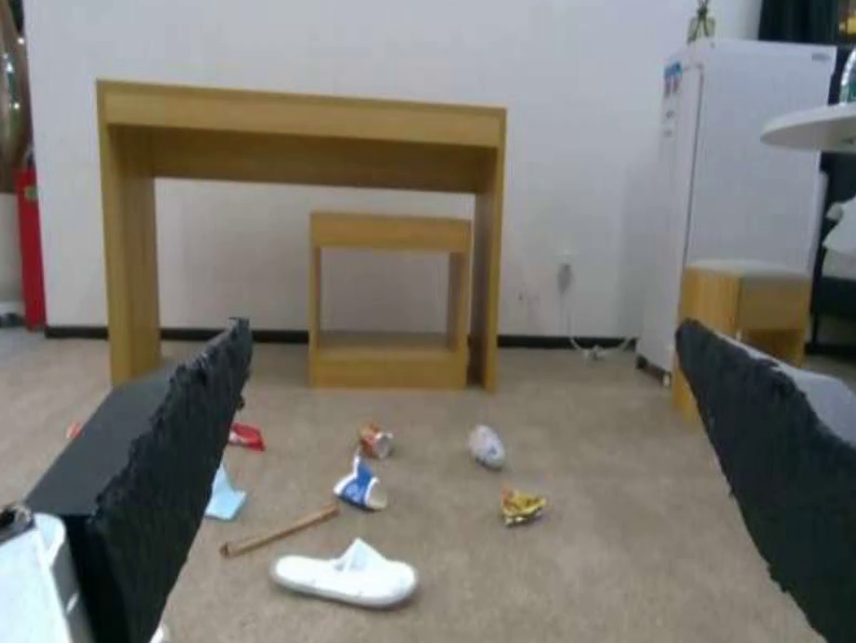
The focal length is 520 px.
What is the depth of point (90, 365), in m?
1.937
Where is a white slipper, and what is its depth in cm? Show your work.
Position in the image: (360, 578)
Opposite edges: (287, 556), (415, 585)
Apparent span = √((415 - 287)² + (585 - 556)²) = 131 px
Actual span ≈ 24.1 cm
Depth = focal length · actual span / apparent span = 520 · 24.1 / 131 = 95.7 cm
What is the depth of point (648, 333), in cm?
222.3
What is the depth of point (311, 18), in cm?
220.8
